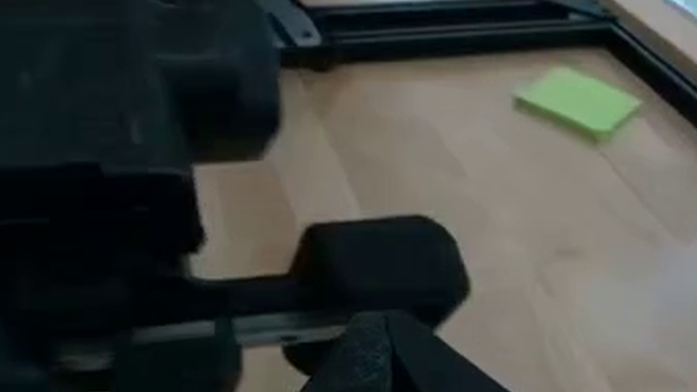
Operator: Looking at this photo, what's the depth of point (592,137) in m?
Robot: around 0.526 m
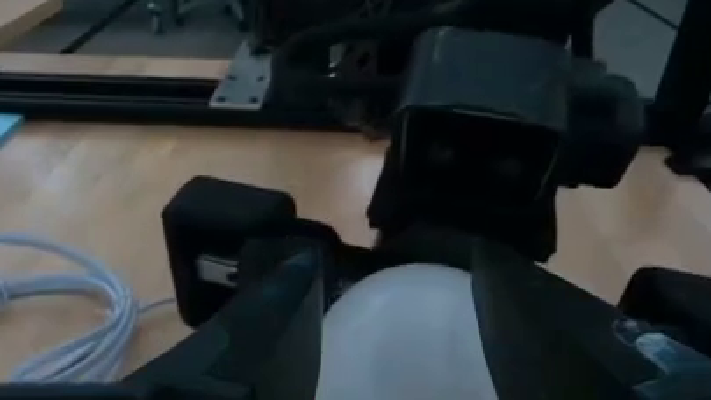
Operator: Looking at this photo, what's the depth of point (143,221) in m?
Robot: around 0.407 m
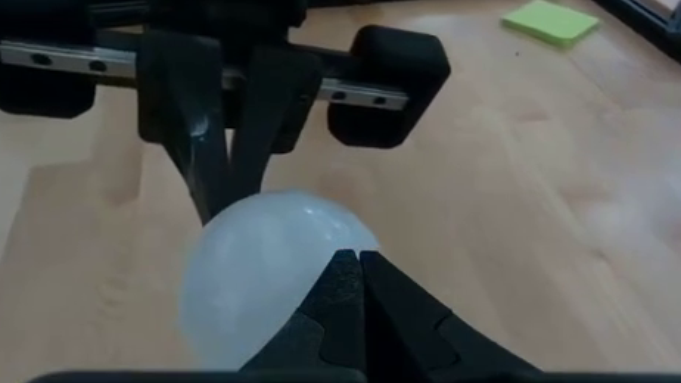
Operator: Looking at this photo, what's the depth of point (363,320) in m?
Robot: around 0.075 m
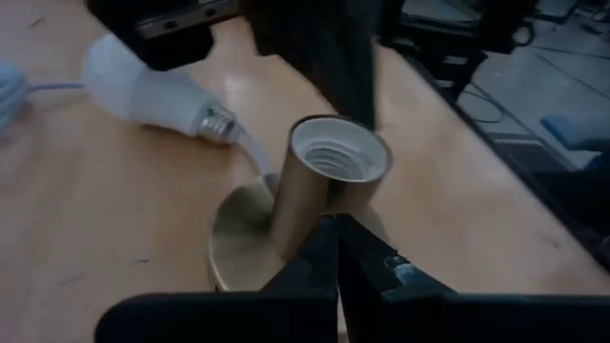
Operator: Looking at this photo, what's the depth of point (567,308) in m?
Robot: around 0.035 m
